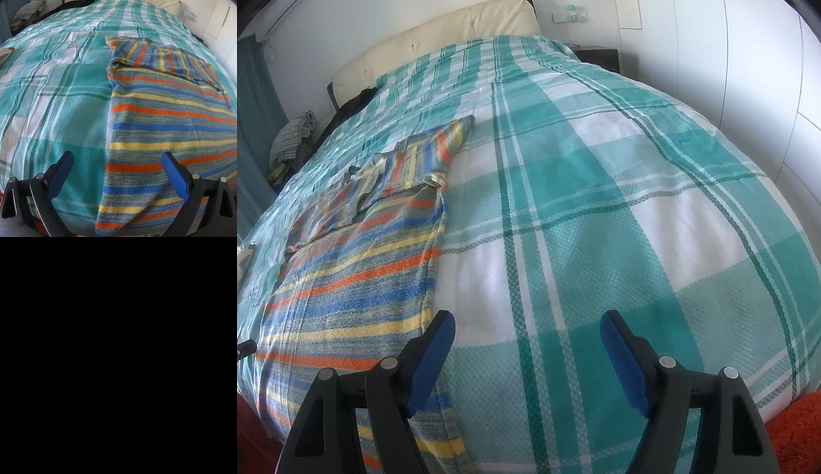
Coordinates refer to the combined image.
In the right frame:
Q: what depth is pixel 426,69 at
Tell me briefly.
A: Approximately 109.0 centimeters.
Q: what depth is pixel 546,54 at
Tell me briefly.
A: Approximately 96.0 centimeters.
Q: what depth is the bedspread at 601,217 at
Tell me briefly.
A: Approximately 17.5 centimeters.
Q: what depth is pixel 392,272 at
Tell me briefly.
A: Approximately 17.3 centimeters.
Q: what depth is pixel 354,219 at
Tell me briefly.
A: Approximately 25.7 centimeters.
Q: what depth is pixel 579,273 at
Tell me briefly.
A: Approximately 15.1 centimeters.
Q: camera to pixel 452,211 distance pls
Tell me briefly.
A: Roughly 22.1 centimeters.
